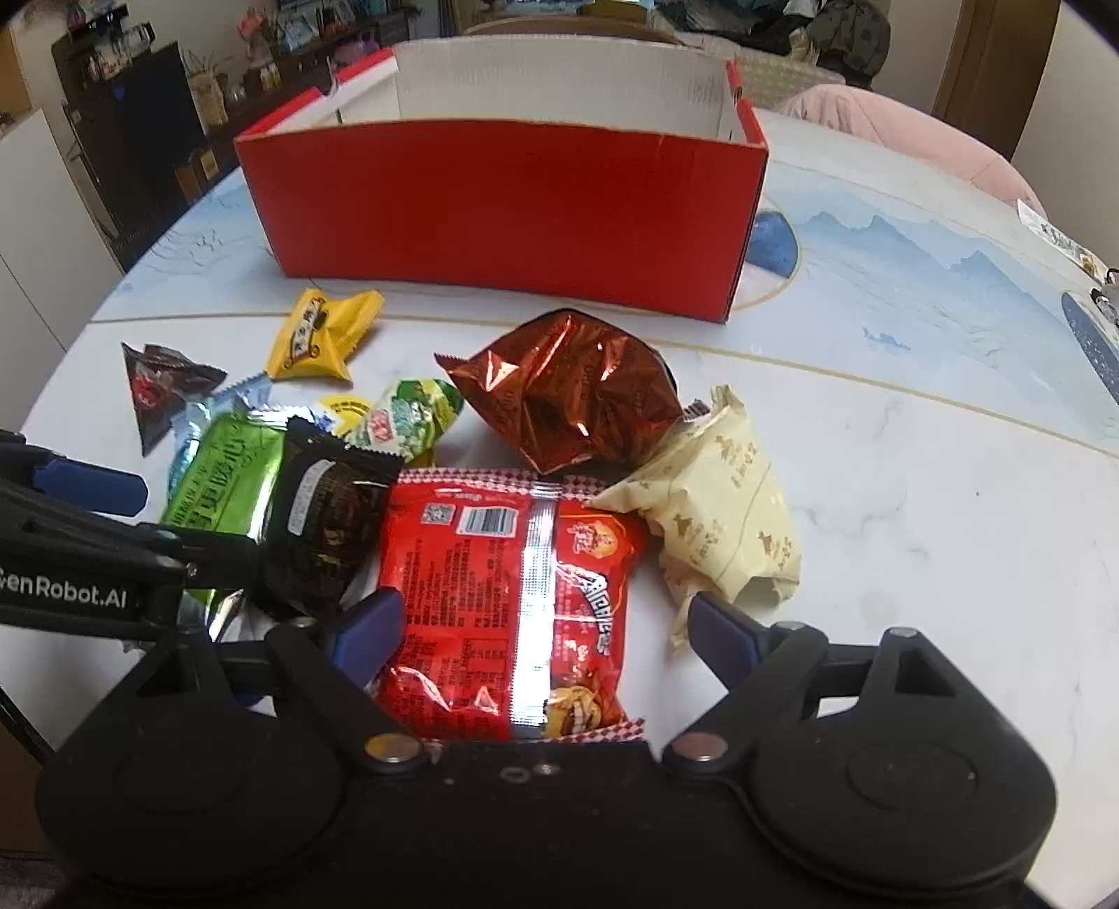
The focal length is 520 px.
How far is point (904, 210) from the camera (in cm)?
36.9
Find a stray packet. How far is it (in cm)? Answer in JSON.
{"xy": [320, 333], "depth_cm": 23.5}
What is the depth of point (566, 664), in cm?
14.7
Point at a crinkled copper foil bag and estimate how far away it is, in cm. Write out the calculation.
Position in the image: (573, 389)
Edges: (492, 428), (664, 363)
Apparent size = √((664 − 492)² + (428 − 363)²) = 184 px
Actual size ≈ 6.2 cm
Distance = focal length × actual size / apparent size = 520 × 6.2 / 184 = 17.5 cm
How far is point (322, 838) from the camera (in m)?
0.04
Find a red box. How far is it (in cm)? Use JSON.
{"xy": [565, 165], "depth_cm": 20.0}
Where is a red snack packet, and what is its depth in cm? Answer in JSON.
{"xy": [510, 575], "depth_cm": 16.1}
